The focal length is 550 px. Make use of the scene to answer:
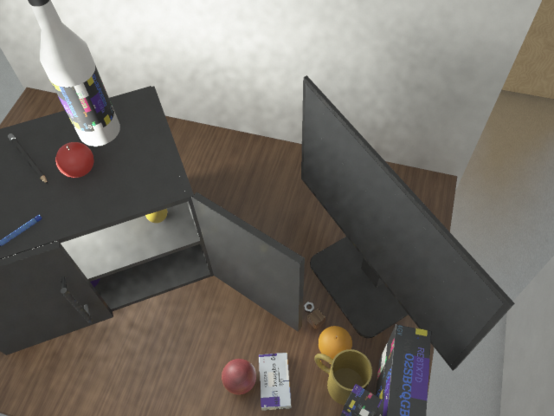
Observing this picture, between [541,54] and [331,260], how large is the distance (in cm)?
153.8

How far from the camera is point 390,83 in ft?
3.74

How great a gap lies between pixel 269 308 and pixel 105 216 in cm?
39.5

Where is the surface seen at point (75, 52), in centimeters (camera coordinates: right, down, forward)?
(-30.9, -23.8, 83.7)

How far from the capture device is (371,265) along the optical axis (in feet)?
3.62

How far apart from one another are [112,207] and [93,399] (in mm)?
411

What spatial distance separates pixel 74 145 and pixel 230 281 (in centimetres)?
42.5

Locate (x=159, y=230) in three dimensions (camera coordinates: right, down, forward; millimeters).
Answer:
(-232, 44, 1077)

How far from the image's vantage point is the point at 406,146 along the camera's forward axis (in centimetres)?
129.1

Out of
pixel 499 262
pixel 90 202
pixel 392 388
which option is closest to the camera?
pixel 392 388

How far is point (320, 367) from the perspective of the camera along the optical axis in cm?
105.7

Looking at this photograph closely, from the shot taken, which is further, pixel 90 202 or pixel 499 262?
pixel 499 262

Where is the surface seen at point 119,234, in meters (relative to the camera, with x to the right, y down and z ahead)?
(-0.311, 0.052, 1.074)

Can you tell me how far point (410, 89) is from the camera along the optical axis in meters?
1.14

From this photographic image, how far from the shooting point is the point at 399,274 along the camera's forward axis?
1.00m

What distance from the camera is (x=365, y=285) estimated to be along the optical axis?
3.844 ft

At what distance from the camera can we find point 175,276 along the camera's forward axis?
1192 millimetres

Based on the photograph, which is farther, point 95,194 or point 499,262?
point 499,262

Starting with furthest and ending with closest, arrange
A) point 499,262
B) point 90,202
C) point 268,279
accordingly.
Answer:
point 499,262 > point 268,279 > point 90,202

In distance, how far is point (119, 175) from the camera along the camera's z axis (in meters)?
0.96

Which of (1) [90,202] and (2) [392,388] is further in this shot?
(1) [90,202]

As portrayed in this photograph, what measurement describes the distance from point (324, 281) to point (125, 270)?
0.44m

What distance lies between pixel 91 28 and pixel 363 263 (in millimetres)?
814
